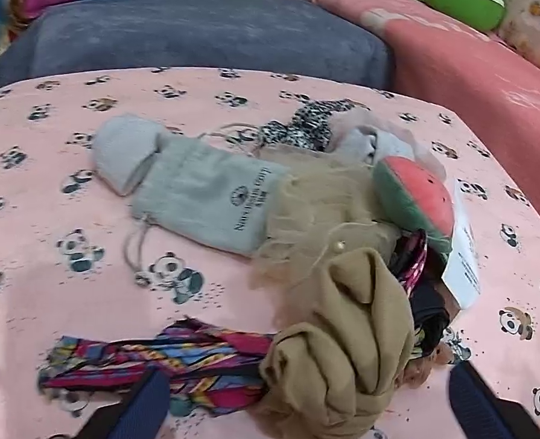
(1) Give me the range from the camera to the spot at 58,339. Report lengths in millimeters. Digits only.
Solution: 176
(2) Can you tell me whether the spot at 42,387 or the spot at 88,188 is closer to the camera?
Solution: spot at 42,387
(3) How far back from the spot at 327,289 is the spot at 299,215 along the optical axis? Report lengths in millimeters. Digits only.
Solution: 91
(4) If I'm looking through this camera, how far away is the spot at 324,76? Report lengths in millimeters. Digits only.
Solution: 706
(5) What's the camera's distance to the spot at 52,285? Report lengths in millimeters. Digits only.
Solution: 199
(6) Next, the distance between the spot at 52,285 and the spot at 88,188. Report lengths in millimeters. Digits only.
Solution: 88
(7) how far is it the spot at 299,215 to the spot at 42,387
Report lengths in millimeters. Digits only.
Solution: 178
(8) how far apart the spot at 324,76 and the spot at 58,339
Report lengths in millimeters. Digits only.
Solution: 674
